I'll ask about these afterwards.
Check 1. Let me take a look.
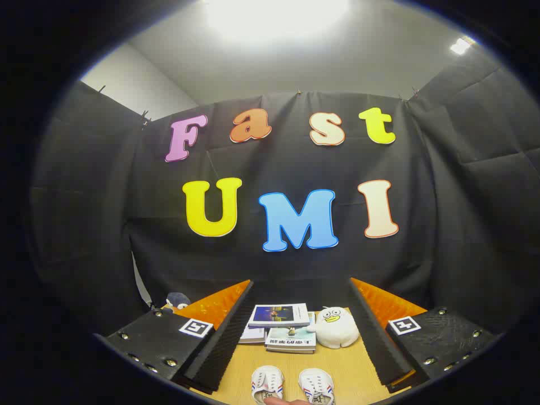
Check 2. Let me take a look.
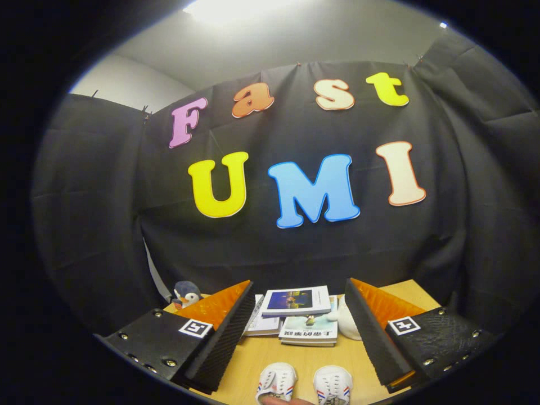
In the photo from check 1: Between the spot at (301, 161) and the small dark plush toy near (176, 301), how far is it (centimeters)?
Approximately 90.5 centimeters.
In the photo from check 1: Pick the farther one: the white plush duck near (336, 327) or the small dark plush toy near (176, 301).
The small dark plush toy.
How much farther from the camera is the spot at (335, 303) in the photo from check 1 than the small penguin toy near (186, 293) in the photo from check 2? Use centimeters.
24.3 centimeters.
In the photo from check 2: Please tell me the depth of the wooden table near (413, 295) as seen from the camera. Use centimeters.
Approximately 47.9 centimeters.
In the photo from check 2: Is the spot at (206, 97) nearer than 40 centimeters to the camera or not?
No.
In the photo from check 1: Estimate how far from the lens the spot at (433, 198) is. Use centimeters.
Approximately 65.8 centimeters.
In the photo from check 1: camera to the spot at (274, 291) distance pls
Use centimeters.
Approximately 83.1 centimeters.
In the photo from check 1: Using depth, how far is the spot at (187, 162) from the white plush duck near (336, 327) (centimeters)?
Approximately 114.7 centimeters.
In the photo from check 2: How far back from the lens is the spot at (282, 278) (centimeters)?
Approximately 80.4 centimeters.
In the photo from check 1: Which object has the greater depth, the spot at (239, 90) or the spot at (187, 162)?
The spot at (239, 90).
